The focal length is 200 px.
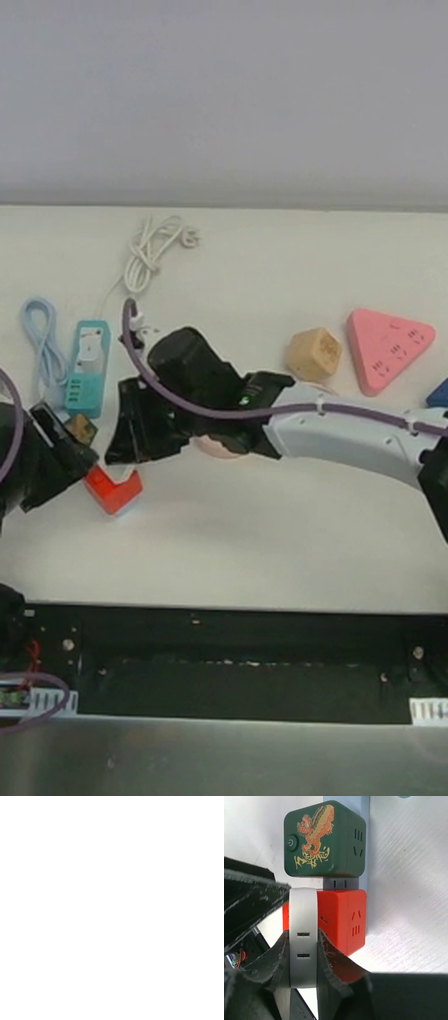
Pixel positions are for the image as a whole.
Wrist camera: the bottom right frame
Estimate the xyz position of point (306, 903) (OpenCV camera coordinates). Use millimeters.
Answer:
(-18, -3, 117)

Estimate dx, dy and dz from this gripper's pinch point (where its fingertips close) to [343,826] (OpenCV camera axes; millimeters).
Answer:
(32, -77, 2)

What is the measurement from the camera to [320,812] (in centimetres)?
14.7

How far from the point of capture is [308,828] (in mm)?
153

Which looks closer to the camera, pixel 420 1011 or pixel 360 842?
pixel 420 1011

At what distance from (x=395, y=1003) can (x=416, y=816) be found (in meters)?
0.209

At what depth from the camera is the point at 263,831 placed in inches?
11.83

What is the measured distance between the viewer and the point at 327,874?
15.3cm

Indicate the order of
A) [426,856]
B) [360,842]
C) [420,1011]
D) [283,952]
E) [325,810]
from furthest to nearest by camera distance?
[426,856]
[360,842]
[325,810]
[283,952]
[420,1011]

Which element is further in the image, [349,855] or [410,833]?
[410,833]

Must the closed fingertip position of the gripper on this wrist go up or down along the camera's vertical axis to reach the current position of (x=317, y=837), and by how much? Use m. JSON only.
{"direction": "up", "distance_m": 0.071}

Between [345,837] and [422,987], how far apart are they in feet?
0.439

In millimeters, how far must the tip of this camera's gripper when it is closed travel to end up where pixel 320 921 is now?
19

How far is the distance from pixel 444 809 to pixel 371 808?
0.220 ft

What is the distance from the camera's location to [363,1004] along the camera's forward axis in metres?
0.034

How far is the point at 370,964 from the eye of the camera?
9.56 inches

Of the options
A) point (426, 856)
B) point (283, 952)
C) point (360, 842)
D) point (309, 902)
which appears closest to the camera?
point (283, 952)

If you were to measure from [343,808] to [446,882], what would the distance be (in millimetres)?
118

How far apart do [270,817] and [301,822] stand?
0.167 metres

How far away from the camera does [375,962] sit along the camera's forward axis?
0.239 metres

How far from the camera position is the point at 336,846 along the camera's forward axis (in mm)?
145

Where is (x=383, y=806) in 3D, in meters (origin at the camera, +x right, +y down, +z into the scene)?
(0.047, -0.104, 0.216)

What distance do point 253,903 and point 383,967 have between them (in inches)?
6.40

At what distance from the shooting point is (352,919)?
0.564ft

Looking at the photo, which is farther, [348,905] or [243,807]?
[243,807]

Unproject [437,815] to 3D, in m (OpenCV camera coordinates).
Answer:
(0.089, -0.083, 0.197)

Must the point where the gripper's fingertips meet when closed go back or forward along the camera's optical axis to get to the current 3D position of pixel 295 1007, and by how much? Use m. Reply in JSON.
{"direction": "back", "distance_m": 0.091}
